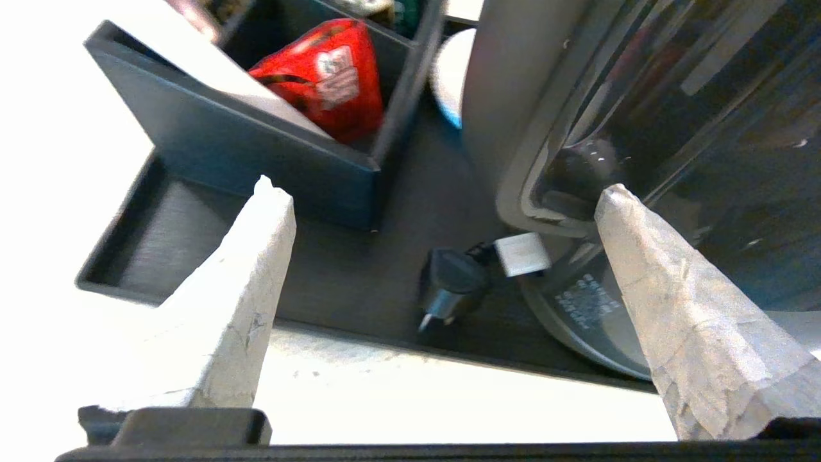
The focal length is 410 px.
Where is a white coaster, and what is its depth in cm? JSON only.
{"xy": [520, 249], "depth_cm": 18.7}
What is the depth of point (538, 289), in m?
0.192
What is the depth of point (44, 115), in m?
0.215
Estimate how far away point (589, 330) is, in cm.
17.8
